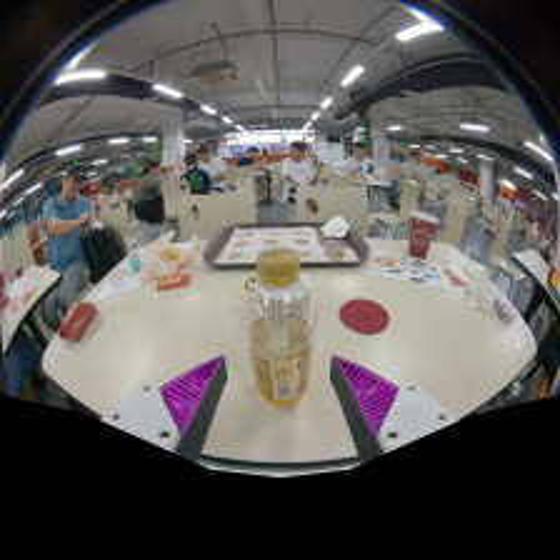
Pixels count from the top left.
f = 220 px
<question>Tell me the distance between the red cup at pixel column 421, row 236 and pixel column 358, row 218. (Unit: cm) Answer in a sentence.</question>
<answer>I'd say 43.5 centimeters.</answer>
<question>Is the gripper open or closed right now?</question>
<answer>It is open.</answer>
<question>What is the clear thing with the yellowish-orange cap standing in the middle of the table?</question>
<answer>It is a plastic bottle partly filled with an amber liquid.</answer>
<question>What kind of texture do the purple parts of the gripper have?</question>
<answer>They are covered in ridges that run like thin ribs.</answer>
<question>Quick one: the worktop at pixel column 151, row 338 or the bottle at pixel column 278, row 333, which is farther out from the camera? Answer in a sentence.</question>
<answer>That's the worktop.</answer>
